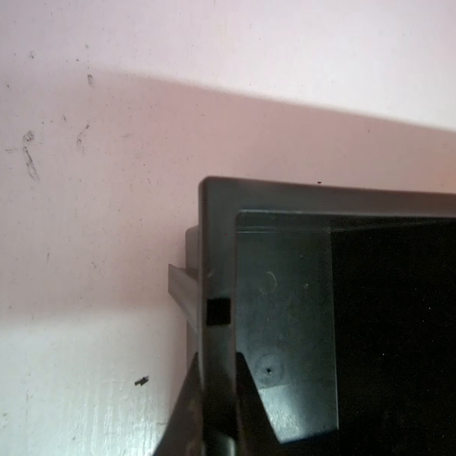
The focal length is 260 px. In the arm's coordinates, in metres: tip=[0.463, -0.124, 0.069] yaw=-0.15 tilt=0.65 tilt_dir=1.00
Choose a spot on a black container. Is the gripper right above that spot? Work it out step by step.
Black container: at (217, 244)
Going straight down, the gripper lands at: (213, 372)
Offset right in the image ≈ -0.007 m
Offset up in the image ≈ 0.044 m
Image right, in the arm's axes = (cos(yaw), sin(yaw)) = (cos(-0.15), sin(-0.15)) = (0.989, -0.149)
Image up, in the arm's axes = (-sin(yaw), cos(yaw)) = (0.149, 0.989)
Move = offset right · image right + offset up · image up = -0.007 · (0.989, -0.149) + 0.044 · (0.149, 0.989) = (0.000, 0.045) m
Goal = tip + move = (0.463, -0.124) + (0.000, 0.045) = (0.463, -0.079) m
Distance to move = √(0.000² + 0.045²) = 0.045 m
Lined up (within 0.02 m)? 0.045 ≥ 0.02, so no
